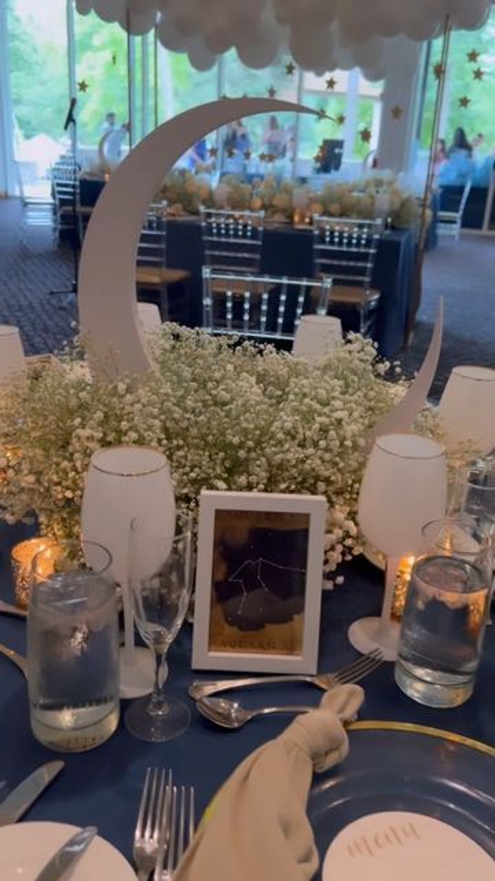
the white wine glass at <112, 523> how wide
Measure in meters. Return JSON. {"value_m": 0.075}
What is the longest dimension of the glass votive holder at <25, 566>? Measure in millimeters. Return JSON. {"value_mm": 68}
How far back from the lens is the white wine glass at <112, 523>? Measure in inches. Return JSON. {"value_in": 41.7}
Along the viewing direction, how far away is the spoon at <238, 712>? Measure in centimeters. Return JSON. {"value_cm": 103.4}
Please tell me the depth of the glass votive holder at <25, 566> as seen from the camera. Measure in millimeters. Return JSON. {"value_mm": 1170}
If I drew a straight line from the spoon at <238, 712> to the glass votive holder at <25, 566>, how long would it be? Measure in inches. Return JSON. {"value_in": 10.4}
